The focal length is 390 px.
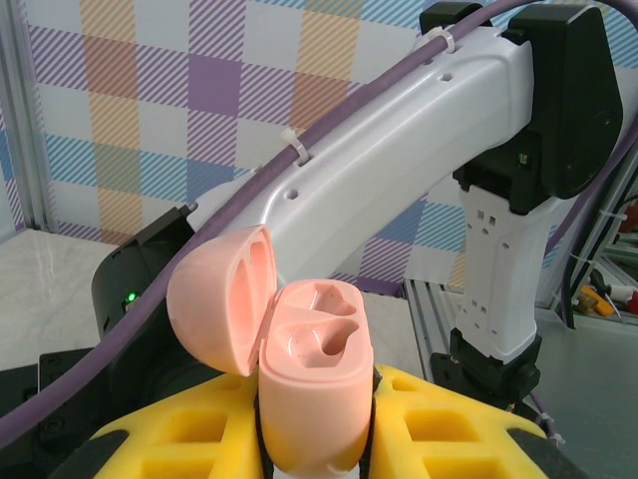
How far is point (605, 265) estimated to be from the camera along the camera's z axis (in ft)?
3.076

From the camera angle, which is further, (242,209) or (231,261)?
(242,209)

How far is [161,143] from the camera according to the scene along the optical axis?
702 millimetres

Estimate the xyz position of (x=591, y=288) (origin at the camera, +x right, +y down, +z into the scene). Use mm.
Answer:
(593, 102, 825)

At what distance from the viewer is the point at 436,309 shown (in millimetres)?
694

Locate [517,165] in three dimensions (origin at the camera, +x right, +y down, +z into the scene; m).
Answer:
(0.128, -0.047, 0.244)

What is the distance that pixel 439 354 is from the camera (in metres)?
0.570

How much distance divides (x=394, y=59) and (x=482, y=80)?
18.96 inches

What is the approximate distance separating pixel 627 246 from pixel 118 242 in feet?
3.998

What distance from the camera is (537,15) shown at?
0.591 feet

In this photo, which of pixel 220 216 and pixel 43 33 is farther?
pixel 43 33

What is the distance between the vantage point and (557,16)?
6.85 inches

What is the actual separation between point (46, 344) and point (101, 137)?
0.391 metres

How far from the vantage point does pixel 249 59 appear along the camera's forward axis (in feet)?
2.067

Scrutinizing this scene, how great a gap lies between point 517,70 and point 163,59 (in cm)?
60.9

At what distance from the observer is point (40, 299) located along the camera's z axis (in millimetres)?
555

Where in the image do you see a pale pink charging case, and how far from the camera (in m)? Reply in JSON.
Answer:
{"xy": [311, 400], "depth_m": 0.061}

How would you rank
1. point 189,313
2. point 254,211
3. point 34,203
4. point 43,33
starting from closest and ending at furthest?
point 189,313, point 254,211, point 43,33, point 34,203
